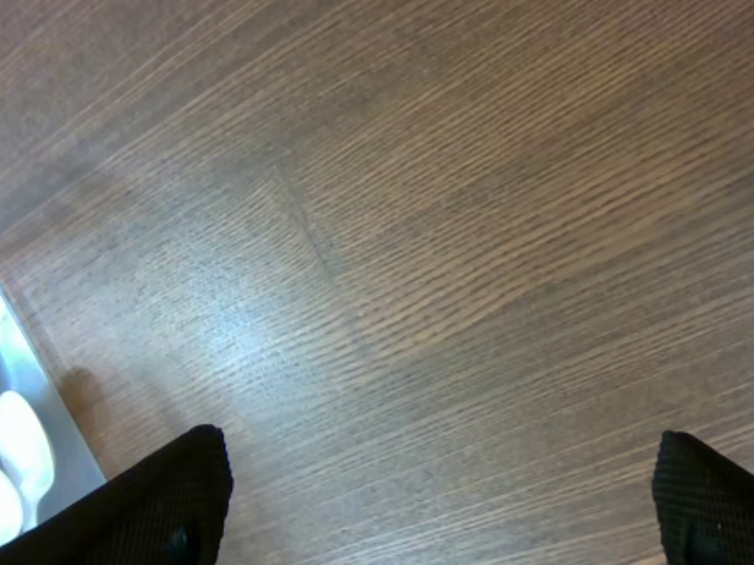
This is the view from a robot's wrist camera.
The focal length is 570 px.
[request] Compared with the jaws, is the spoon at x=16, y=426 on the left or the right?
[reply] Easy: left.
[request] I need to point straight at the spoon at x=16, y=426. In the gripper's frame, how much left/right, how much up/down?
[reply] You'd move 0.207 m to the left and 0.123 m down.
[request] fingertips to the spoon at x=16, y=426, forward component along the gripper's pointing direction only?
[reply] I'd say 0.140 m.
